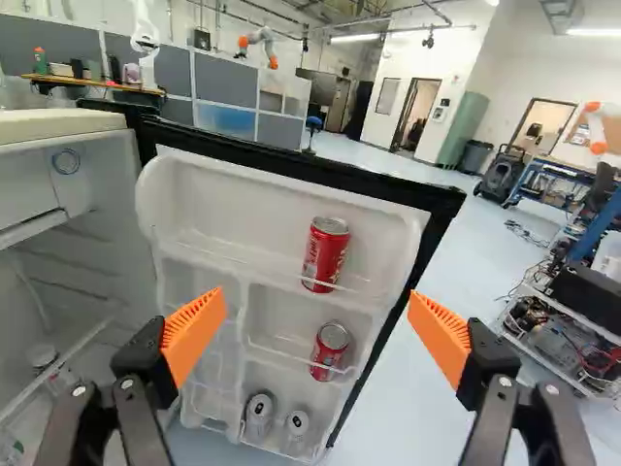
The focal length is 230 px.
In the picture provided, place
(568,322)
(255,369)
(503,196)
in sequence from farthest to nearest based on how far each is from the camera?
(503,196), (568,322), (255,369)

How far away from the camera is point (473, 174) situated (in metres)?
6.74

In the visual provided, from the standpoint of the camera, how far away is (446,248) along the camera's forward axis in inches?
85.06

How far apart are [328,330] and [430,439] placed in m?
0.72

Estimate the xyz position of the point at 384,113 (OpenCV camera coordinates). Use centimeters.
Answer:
(209.4, -424.7, 756.3)

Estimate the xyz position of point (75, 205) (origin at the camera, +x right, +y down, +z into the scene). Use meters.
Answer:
(-0.397, -0.061, 0.364)

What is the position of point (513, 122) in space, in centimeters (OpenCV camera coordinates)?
(505.7, -315.0, 597.6)

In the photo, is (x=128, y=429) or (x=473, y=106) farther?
(x=473, y=106)

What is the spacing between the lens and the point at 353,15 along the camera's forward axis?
687.4 centimetres

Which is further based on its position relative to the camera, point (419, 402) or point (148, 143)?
point (419, 402)

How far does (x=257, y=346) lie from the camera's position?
0.42 meters

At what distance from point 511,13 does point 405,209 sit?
8.63 meters

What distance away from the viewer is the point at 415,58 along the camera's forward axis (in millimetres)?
6500

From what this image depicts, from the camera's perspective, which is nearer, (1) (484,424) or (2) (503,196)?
(1) (484,424)

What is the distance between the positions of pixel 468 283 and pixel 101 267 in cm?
199.1

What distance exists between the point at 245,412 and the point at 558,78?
8460 mm

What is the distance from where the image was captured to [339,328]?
423 millimetres

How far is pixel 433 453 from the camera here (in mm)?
743

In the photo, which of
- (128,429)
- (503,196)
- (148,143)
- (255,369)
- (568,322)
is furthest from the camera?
(503,196)

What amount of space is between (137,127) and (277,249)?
27.1 cm

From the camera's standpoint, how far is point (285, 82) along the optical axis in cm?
350.9

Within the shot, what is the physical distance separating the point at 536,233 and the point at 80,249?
4.24 meters

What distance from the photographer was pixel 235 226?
1.232 feet
